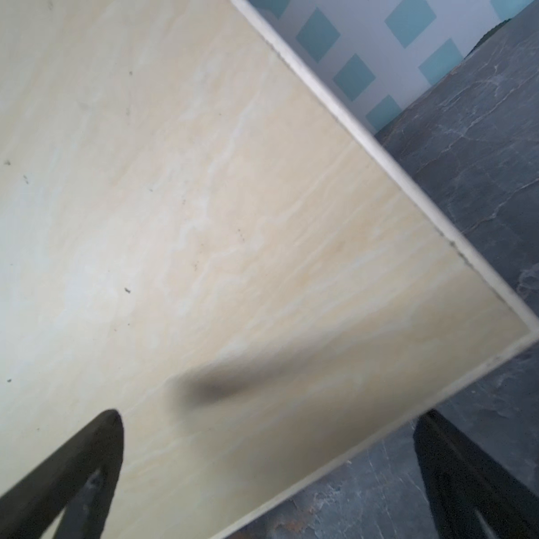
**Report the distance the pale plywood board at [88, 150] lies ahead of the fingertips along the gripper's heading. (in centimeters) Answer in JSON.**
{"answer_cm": 4.0}

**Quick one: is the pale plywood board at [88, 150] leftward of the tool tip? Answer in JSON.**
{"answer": true}

